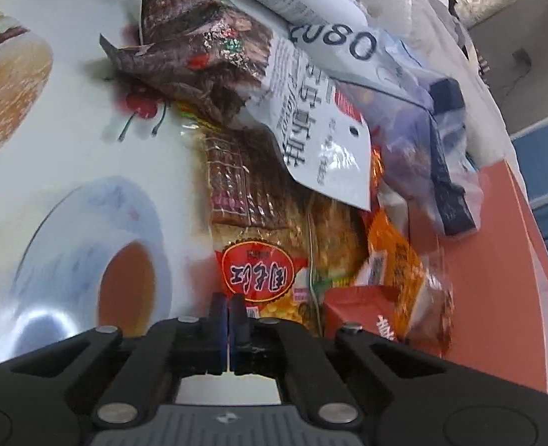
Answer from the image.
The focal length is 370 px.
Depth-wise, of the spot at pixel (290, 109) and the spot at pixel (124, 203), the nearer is the spot at pixel (124, 203).
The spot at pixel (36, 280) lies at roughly 12.4 cm from the camera.
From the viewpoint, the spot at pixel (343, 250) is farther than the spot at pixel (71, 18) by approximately 8.7 cm.
